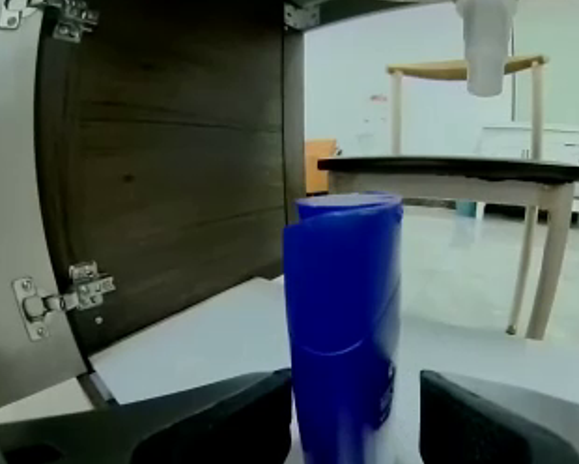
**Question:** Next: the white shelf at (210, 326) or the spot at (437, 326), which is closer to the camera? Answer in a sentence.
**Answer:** In the depth comparison of the white shelf at (210, 326) and the spot at (437, 326), the closer one is the spot at (437, 326).

